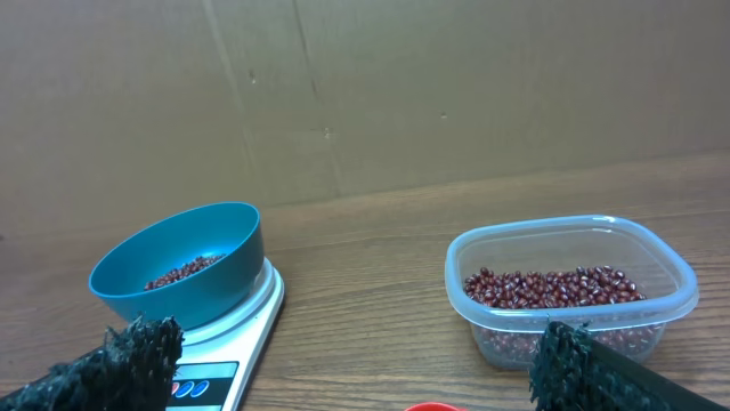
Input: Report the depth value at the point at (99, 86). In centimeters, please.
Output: Maybe 63.4 cm.
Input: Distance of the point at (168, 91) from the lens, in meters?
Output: It's 0.622 m away.
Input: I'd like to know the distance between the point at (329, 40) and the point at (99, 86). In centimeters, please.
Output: The distance is about 41.5 cm.
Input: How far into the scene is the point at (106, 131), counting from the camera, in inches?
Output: I'd estimate 26.4 in.
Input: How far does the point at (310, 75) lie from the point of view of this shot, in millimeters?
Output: I'd estimate 578 mm.
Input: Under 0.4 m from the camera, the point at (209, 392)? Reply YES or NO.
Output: YES
